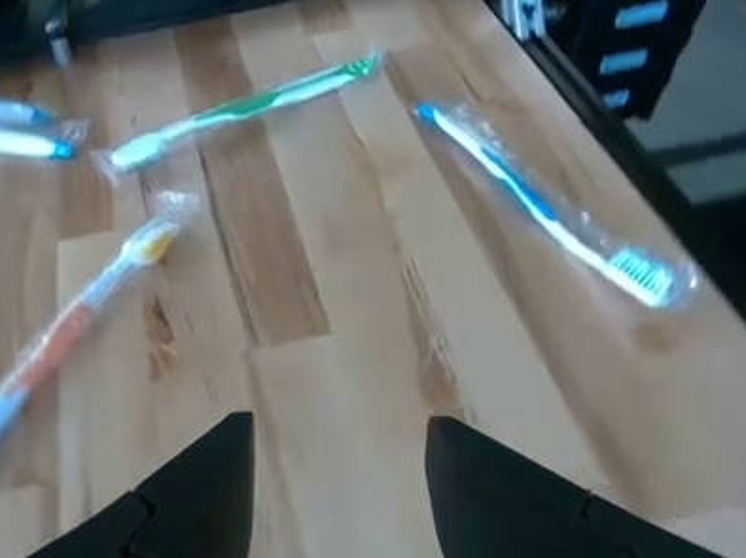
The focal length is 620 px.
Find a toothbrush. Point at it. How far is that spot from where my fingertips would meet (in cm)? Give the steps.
Where the fingertips would meet: pixel (343, 453), depth ≈ 11.0 cm
Toothbrush: pixel (150, 144), depth ≈ 36.7 cm
Ahead = object depth - fingertip depth = 36.7 - 11.0 = 25.7 cm
Right of the fingertips ≈ -9.2 cm
Down from the fingertips ≈ -14.0 cm
Total distance = √(ahead² + right² + down²) = √(25.7² + (-9.2)² + (-14.0)²) = 30.7 cm
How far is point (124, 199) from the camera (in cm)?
35.9
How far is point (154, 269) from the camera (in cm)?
32.5
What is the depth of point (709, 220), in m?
0.31
